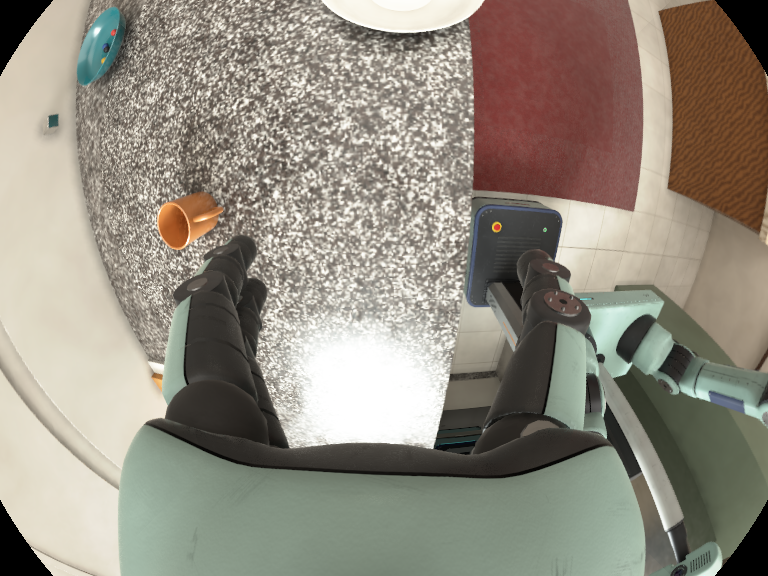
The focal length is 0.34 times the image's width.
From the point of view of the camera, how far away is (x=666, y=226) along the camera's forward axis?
1228mm

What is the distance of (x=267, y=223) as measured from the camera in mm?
457

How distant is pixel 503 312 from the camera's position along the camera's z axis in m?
1.056

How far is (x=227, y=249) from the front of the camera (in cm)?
12.0

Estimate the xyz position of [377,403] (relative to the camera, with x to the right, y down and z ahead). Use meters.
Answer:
(-0.019, 0.331, 0.708)

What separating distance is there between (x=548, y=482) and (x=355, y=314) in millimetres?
535

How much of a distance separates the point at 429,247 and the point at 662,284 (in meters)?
2.727

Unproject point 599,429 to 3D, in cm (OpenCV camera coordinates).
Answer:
(36.9, 24.3, 30.0)

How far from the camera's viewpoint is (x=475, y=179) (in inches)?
48.46

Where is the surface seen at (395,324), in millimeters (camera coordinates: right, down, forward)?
(25, 78, 563)

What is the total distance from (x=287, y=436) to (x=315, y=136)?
979mm

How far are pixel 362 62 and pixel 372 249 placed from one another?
1.099 ft

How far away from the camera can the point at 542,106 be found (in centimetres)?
99.0

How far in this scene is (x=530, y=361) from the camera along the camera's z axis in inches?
2.63

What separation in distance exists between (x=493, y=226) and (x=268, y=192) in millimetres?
992

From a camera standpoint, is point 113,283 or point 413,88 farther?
point 113,283

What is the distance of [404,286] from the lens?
516mm

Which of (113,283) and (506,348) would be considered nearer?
(113,283)

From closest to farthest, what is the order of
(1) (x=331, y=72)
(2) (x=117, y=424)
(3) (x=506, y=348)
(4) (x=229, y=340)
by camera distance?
(4) (x=229, y=340), (1) (x=331, y=72), (2) (x=117, y=424), (3) (x=506, y=348)

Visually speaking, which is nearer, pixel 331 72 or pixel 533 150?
pixel 331 72

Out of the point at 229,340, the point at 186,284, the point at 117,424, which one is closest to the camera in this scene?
the point at 229,340

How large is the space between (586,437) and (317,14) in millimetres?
557

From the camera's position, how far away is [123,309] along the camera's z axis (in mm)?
589
